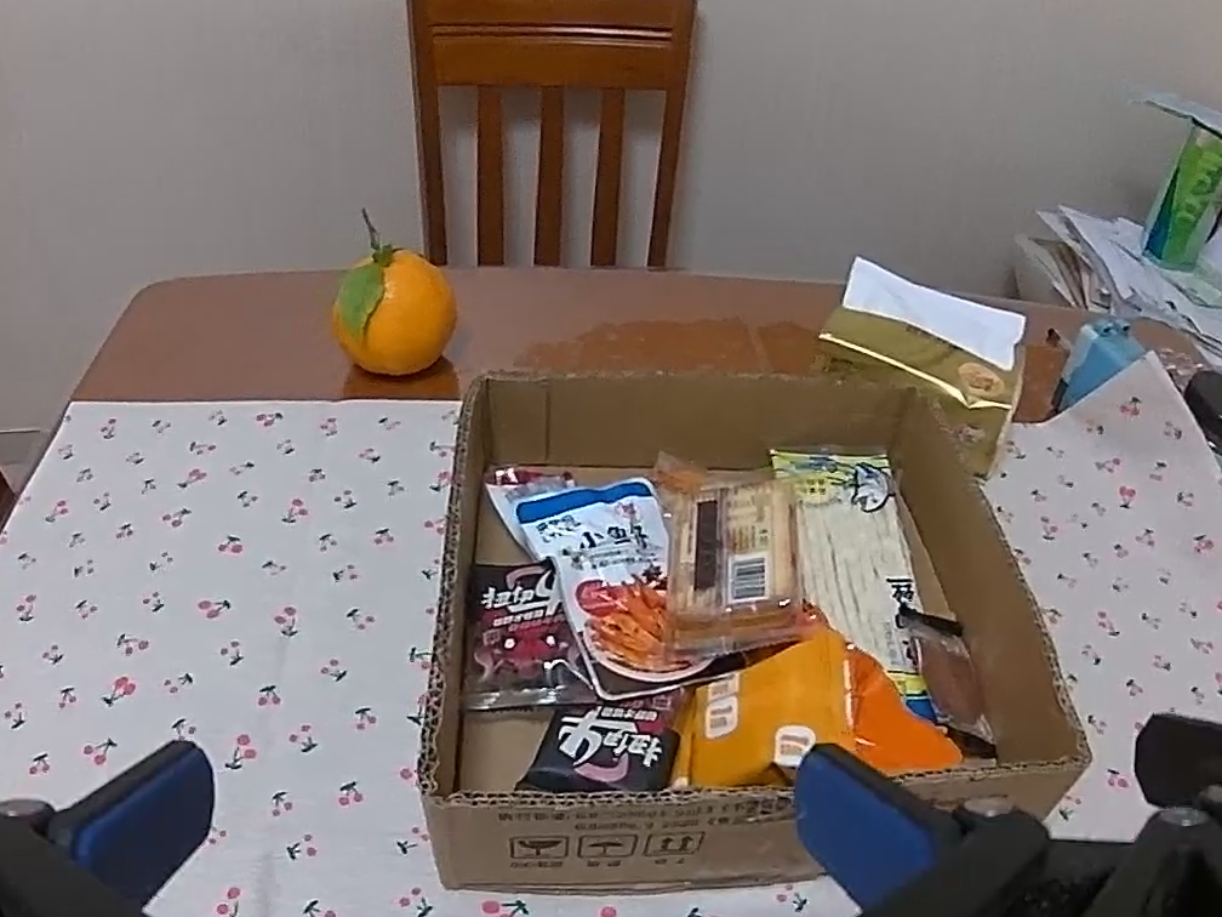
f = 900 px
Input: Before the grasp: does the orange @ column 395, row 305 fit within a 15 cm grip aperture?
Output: Yes
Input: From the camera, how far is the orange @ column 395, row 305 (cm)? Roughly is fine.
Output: Approx. 55 cm
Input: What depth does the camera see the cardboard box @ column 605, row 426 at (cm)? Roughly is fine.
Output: Approx. 49 cm
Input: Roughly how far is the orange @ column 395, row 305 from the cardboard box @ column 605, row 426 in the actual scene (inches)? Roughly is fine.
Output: Approx. 6 in
